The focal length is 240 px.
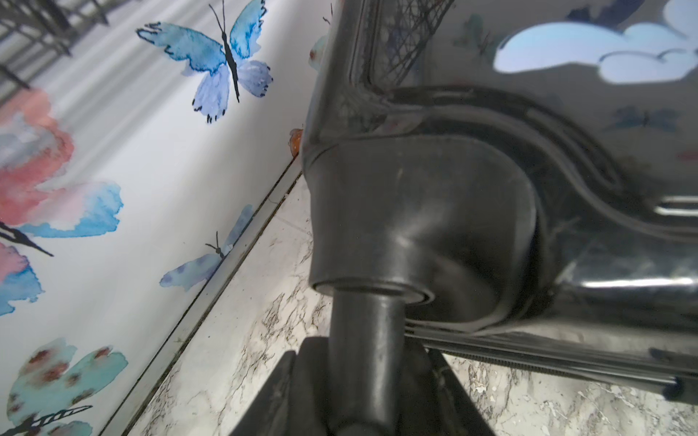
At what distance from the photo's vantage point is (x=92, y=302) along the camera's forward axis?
0.217 metres

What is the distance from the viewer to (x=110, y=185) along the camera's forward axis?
7.74 inches

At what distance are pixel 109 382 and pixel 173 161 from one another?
0.226 m

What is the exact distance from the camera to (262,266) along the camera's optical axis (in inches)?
12.38

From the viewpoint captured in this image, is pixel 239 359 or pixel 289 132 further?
pixel 289 132

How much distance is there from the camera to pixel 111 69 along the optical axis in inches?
6.83

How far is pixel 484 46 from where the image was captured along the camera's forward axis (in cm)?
7.3

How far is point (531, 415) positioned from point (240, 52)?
0.446 m

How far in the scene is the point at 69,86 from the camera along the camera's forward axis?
0.522ft

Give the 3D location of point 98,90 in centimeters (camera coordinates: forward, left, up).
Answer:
(17.2, 17.8, 8.6)

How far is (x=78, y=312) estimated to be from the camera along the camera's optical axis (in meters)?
0.211

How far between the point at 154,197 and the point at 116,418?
23.3 centimetres

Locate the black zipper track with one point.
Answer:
(528, 359)

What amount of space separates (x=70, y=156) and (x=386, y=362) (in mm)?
247

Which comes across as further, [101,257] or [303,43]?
[303,43]

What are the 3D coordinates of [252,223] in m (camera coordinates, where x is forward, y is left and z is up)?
(0.345, 0.140, -0.003)

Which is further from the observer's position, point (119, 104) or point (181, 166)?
point (181, 166)

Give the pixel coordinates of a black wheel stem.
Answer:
(364, 332)

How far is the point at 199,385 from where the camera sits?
10.47 inches
